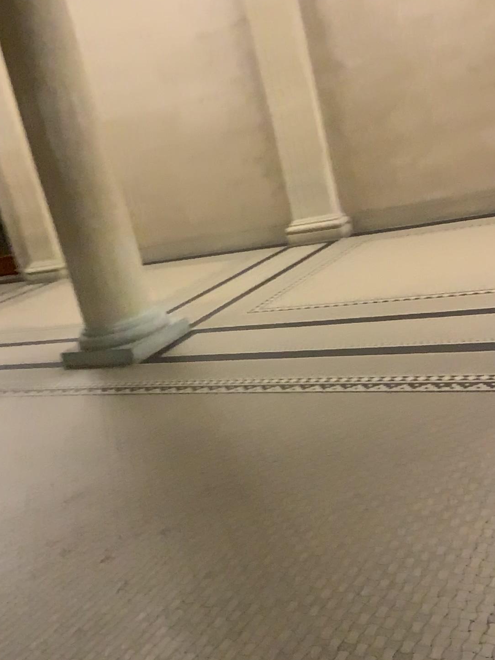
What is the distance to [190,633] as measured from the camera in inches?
86.7

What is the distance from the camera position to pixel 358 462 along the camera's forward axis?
3.00m

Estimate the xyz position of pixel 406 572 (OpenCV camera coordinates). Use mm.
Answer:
(482, 734, 2246)

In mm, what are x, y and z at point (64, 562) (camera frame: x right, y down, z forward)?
(-686, 867, 2772)

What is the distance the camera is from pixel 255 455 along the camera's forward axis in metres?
3.28

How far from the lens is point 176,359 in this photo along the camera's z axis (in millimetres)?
4945

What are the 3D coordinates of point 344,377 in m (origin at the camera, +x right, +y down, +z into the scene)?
(0.53, 0.26, 3.98)

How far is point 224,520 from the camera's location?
2.79 metres

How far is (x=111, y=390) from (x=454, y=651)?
3132mm

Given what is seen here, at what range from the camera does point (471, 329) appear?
4189mm

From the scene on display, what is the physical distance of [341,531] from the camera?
8.35 ft

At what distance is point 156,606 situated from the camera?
2373 millimetres

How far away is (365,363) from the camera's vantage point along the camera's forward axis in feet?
13.5
